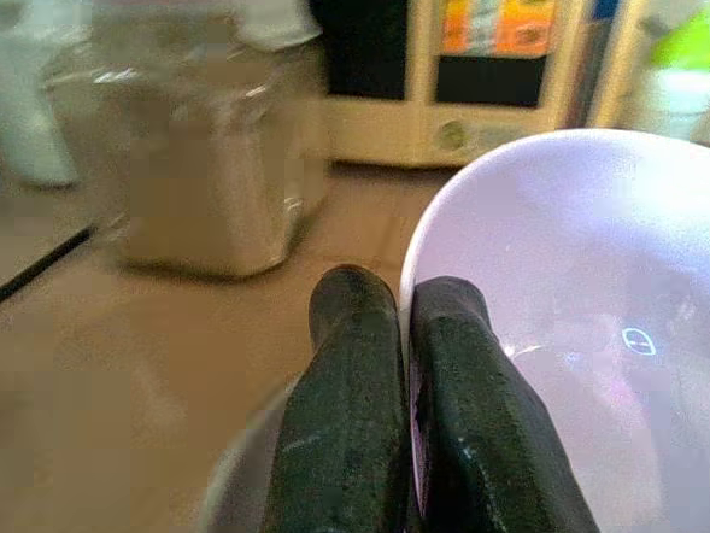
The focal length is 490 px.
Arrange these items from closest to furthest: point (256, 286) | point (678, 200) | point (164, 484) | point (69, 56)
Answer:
point (678, 200) → point (164, 484) → point (69, 56) → point (256, 286)

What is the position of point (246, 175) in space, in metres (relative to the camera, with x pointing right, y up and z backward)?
(-0.051, 0.043, -0.231)

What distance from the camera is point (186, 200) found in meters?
0.236

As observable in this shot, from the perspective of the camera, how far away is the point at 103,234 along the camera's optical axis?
260 millimetres

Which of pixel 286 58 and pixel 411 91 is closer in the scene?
pixel 286 58

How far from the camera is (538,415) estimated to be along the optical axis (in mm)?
60

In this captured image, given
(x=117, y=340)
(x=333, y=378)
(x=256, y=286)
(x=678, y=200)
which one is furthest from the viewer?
(x=256, y=286)

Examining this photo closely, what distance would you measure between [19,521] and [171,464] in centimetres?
5.0

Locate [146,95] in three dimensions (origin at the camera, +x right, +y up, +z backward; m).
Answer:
(-0.090, 0.073, -0.212)

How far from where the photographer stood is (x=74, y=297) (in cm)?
27.2

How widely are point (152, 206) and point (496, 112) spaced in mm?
217

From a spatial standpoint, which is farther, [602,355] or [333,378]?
[602,355]

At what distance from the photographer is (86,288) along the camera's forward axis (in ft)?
0.912

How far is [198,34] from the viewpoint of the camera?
7.99 inches

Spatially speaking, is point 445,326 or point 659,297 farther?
point 659,297

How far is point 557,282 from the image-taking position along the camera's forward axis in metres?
0.149

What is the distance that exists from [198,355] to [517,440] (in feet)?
0.658

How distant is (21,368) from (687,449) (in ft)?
0.883

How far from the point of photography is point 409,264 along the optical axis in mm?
104

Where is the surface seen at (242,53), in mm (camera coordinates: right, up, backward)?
(-48, 92, -211)

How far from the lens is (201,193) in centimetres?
23.2

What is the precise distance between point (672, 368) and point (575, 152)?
0.076m
